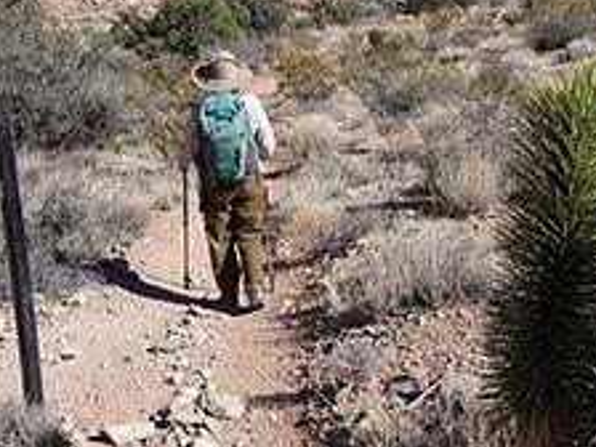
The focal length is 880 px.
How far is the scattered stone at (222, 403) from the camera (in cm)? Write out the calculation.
Edges: (199, 398), (245, 411)
Actual size ~ 27.3 cm
Size in the image = sqrt((245 - 199)**2 + (411 - 398)**2) = 48 px
Depth = focal length * actual size / size in the image = 880 * 27.3 / 48 = 500.5 cm
